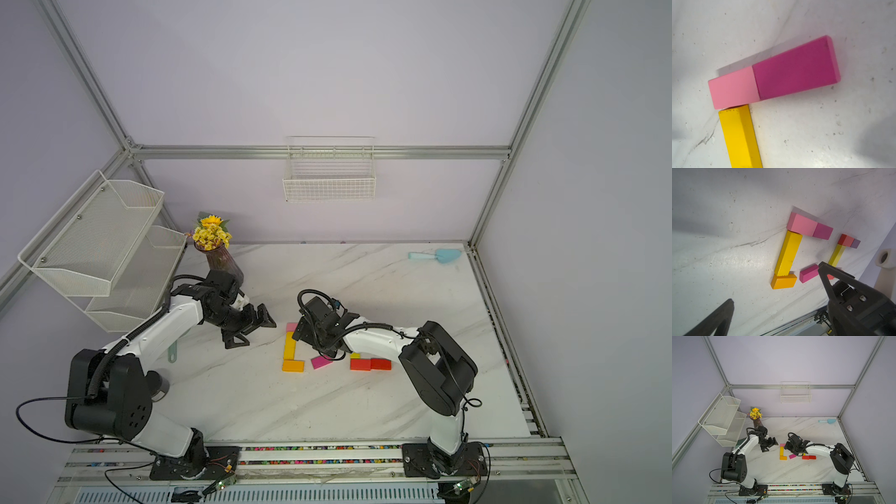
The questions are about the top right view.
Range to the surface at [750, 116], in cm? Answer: roughly 15.1 centimetres
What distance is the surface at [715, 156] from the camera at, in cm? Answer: roughly 19.0 centimetres
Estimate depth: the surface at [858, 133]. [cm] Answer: roughly 11.1 centimetres
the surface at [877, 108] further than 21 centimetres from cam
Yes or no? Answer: no
